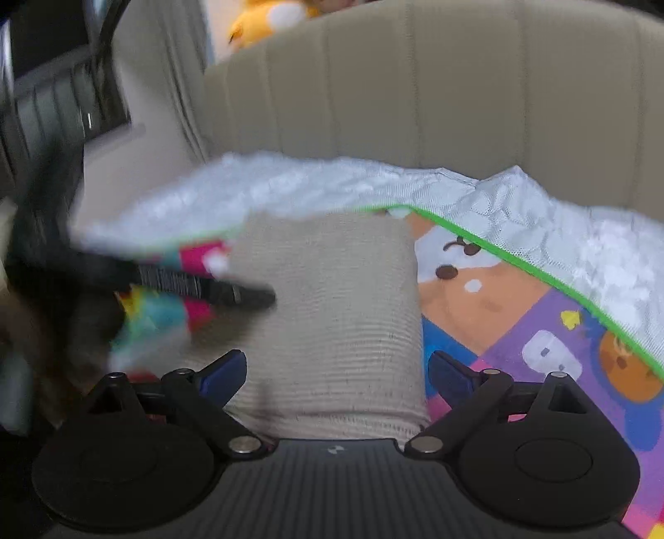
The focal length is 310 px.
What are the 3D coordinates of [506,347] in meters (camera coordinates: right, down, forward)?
(0.121, 0.047, 0.196)

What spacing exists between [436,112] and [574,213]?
0.26 m

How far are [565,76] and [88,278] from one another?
53.3 centimetres

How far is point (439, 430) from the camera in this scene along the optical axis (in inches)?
2.40

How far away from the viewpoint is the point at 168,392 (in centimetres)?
7.4

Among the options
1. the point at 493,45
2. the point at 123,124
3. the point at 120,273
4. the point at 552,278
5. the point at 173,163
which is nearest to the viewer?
the point at 120,273

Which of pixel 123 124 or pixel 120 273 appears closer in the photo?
pixel 120 273

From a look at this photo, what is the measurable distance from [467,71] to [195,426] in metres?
0.51

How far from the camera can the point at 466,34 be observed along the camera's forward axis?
319 millimetres

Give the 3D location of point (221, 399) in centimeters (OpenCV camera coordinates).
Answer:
(-3.9, 3.9, 9.4)

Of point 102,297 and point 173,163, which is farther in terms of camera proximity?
point 173,163

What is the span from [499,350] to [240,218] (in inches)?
15.96

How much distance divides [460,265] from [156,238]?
1.574 ft

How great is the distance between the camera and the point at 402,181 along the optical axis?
1.542 feet

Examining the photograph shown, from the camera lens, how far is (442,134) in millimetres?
445

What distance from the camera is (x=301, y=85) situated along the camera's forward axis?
564 mm

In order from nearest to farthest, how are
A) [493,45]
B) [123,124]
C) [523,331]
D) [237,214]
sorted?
[523,331] → [493,45] → [237,214] → [123,124]

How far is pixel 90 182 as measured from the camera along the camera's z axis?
115.9cm

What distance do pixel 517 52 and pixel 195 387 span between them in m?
0.51

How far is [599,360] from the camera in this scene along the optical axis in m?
0.16

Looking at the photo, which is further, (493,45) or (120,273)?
(493,45)

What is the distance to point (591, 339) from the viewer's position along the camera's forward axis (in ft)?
0.58

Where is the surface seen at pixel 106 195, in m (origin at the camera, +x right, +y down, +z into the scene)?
(-1.198, -0.451, 1.243)
